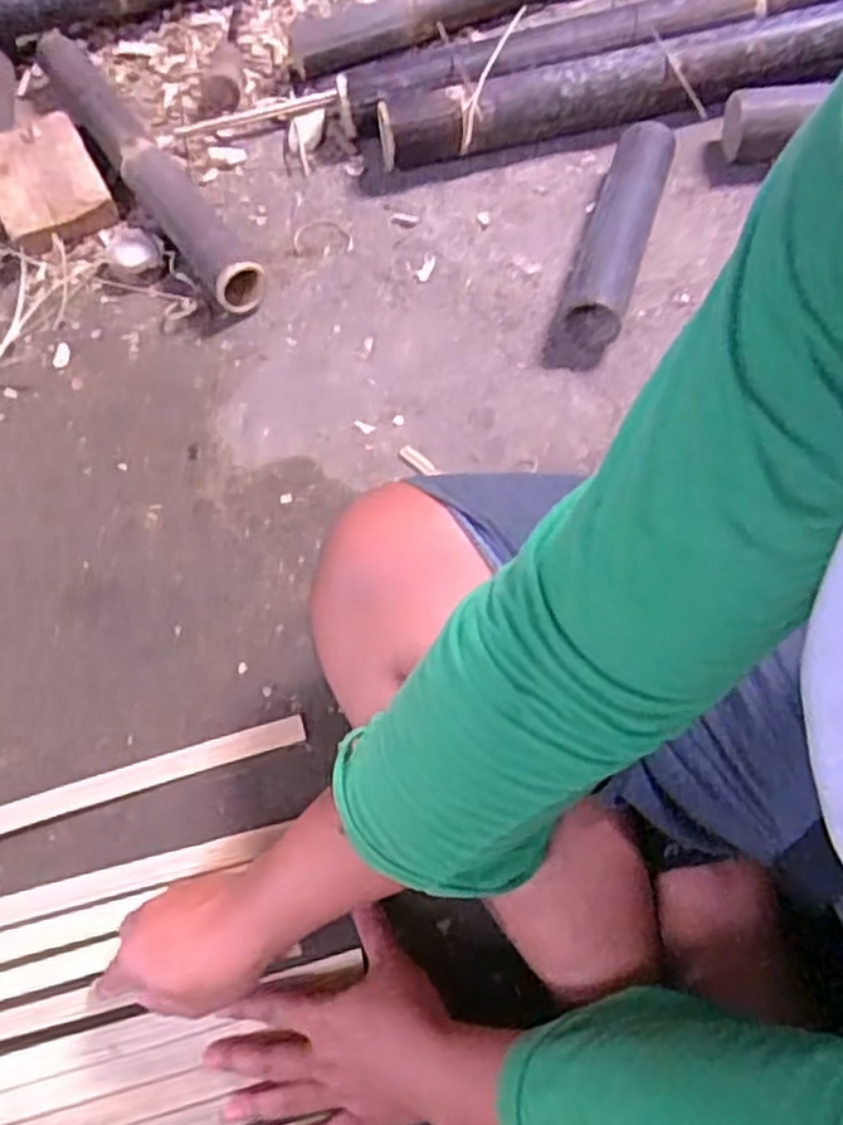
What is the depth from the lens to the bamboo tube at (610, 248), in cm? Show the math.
Edges: (656, 121), (580, 346)
Real size across the view ≈ 24.1 cm
Size in pixels = √((656 − 580)² + (346 − 121)²) = 237 px
Focal length ≈ 850 px
Distance = focal length × real size ÷ size in pixels = 850 × 24.1 ÷ 237 = 86.4 cm
